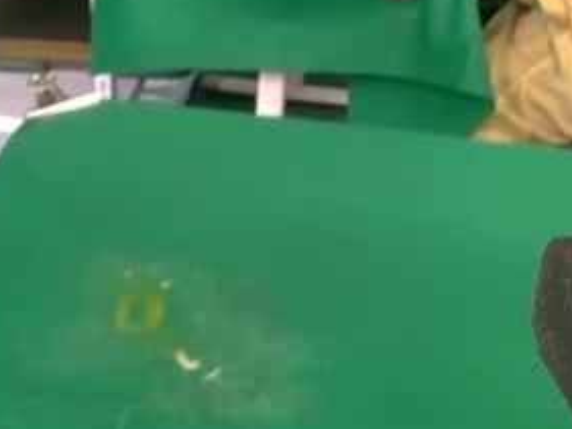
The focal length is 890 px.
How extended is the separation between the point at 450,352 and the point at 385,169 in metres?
0.243

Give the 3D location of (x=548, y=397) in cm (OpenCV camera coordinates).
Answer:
(15.8, 11.2, 55.9)

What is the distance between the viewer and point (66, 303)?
57.9 cm

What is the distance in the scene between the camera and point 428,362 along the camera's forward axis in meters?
0.574

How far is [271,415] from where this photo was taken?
0.518 meters

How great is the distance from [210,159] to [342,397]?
29.5cm

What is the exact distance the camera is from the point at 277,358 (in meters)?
0.558

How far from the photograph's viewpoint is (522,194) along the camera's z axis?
0.783m

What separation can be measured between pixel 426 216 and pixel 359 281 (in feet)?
0.384

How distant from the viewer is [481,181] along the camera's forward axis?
0.794 meters

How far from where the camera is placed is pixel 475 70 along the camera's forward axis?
158.7 centimetres

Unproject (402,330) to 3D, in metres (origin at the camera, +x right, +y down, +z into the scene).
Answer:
(0.075, 0.076, 0.597)

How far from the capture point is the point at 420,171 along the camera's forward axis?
794 mm

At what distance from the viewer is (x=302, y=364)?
556mm

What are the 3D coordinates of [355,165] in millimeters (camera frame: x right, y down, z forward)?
(58, -43, 788)
